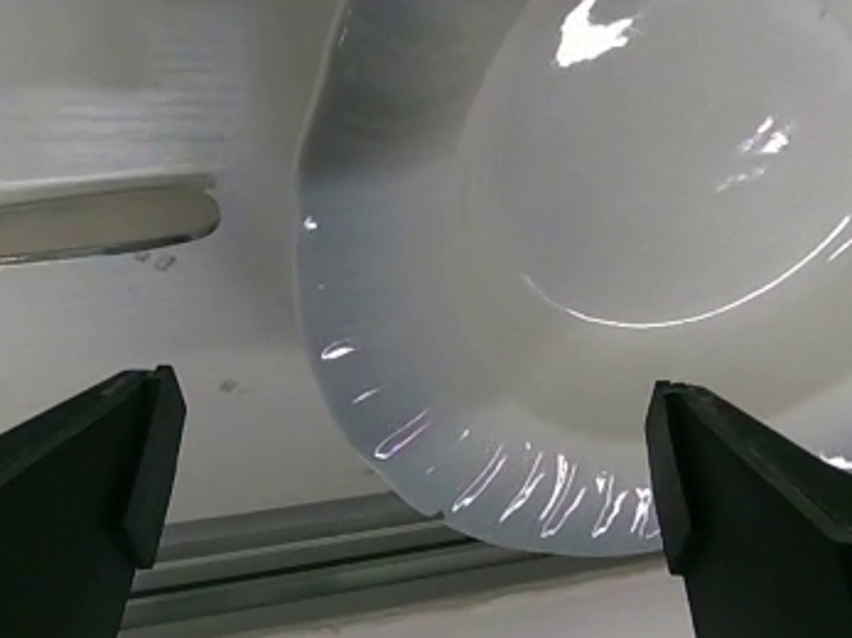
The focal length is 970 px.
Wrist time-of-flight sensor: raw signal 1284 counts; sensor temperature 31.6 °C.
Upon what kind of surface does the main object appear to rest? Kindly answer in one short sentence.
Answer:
It appears to rest on a pale, smooth surface with a slot-like opening on the left.
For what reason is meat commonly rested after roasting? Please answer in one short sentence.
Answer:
Resting helps the meat retain its juices when it is carved.
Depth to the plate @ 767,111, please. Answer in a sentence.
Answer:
Looking through the camera, the plate @ 767,111 is about 22.8 centimetres away.
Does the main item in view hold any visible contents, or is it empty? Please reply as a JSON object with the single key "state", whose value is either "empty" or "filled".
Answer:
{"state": "empty"}
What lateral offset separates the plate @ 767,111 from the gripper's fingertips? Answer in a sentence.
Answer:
The arm's lateral step to align the jaws with the plate @ 767,111 is 8.1 centimetres right.
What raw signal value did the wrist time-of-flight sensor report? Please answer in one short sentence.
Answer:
The sensor reported a raw signal of 1284 counts.
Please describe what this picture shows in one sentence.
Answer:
The picture shows a glossy, pale plate with a wavy rim, viewed from close above, with two dark gripper jaws at the lower corners.
